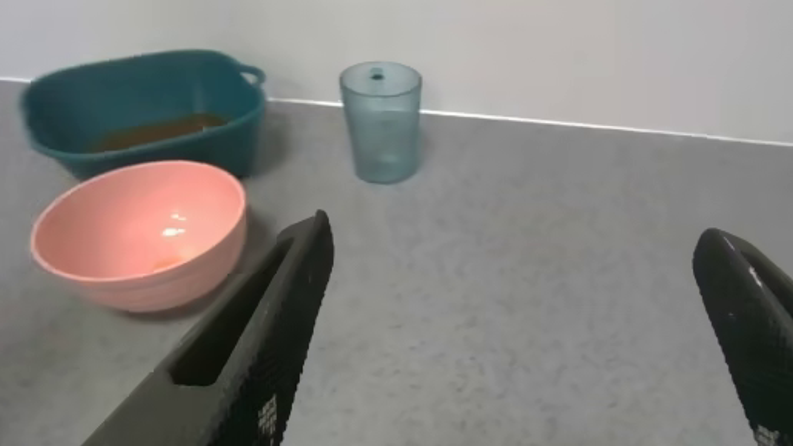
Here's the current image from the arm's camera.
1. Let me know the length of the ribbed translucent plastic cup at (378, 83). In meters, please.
0.130 meters
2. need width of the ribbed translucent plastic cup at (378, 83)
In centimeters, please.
7.2 centimeters
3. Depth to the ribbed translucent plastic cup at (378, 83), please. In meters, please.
0.549 meters
